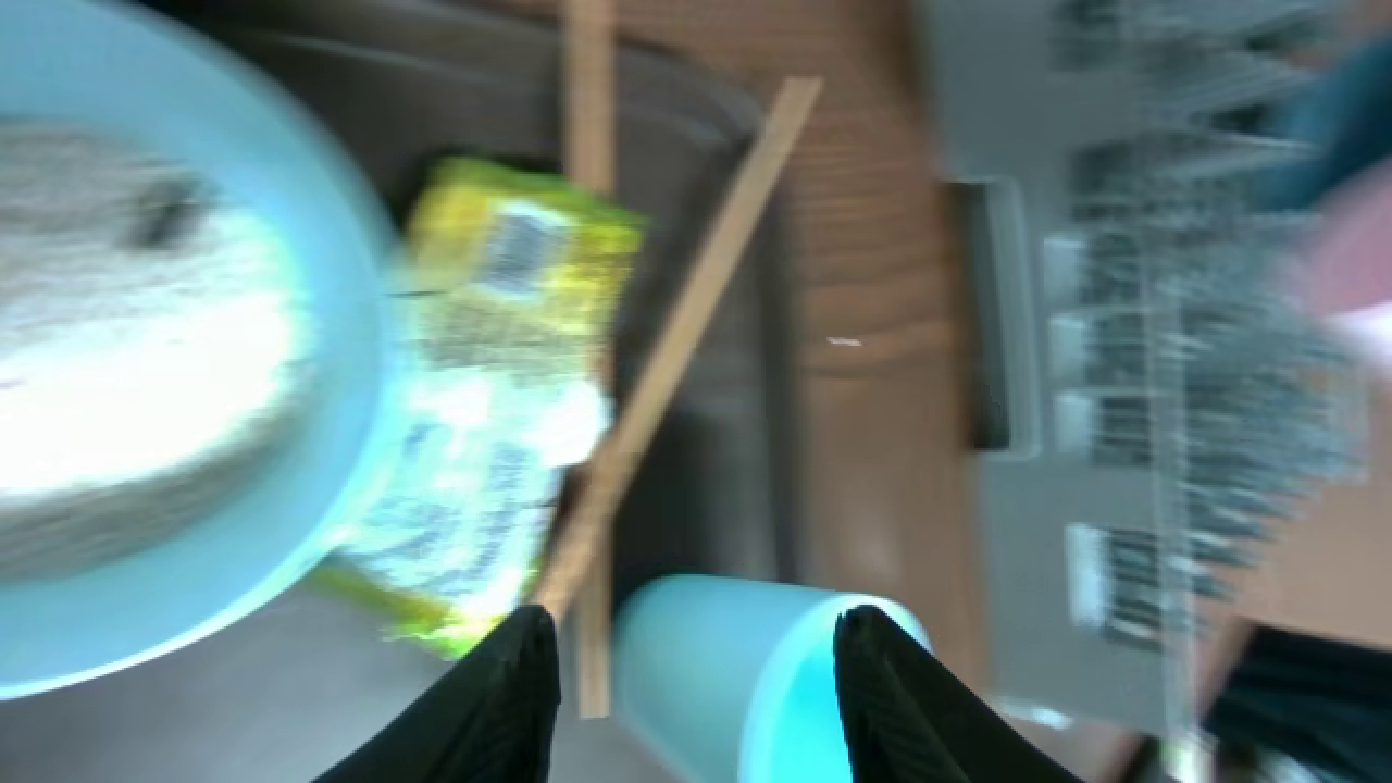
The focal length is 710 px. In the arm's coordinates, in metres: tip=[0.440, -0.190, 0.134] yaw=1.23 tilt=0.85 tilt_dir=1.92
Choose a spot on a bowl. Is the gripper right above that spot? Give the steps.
Bowl: at (109, 68)
Where the gripper would land: (442, 548)
Offset right in the image ≈ -0.062 m
Offset up in the image ≈ 0.097 m
Image right, in the arm's axes = (cos(yaw), sin(yaw)) = (cos(1.23), sin(1.23)) = (0.334, 0.942)
Image up, in the arm's axes = (-sin(yaw), cos(yaw)) = (-0.942, 0.334)
Move = offset right × image right + offset up × image up = -0.062 × (0.334, 0.942) + 0.097 × (-0.942, 0.334) = (-0.112, -0.026) m
New position = tip + move = (0.440, -0.190) + (-0.112, -0.026) = (0.328, -0.216) m
Length of the move = √((-0.112)² + (-0.026)²) = 0.115 m
Lined up (within 0.02 m)? 0.115 ≥ 0.02, so no
